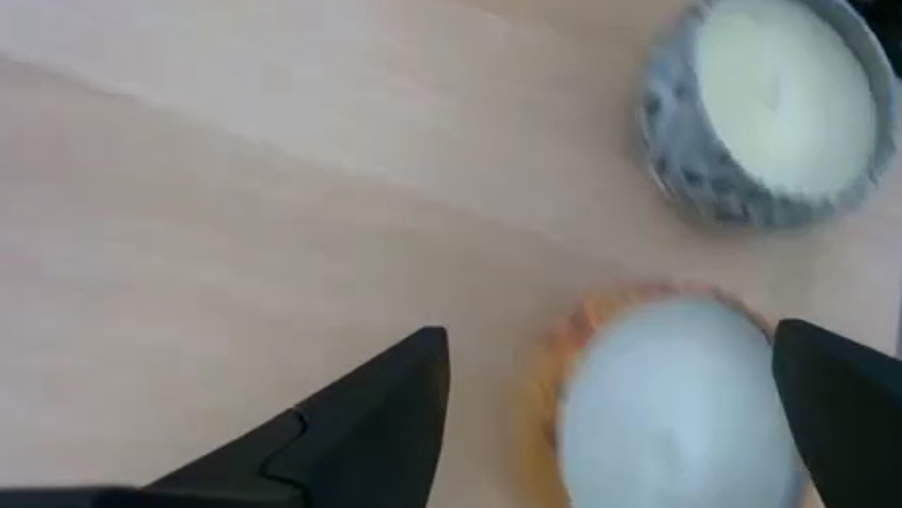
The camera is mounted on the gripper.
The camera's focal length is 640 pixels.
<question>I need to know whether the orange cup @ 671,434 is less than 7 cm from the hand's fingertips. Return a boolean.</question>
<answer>True</answer>
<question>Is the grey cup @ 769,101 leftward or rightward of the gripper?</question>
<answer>Right</answer>
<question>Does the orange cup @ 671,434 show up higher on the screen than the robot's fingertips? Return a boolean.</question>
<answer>False</answer>
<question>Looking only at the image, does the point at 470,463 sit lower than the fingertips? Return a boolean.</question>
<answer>True</answer>
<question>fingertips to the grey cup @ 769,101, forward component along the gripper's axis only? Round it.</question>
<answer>6 cm</answer>
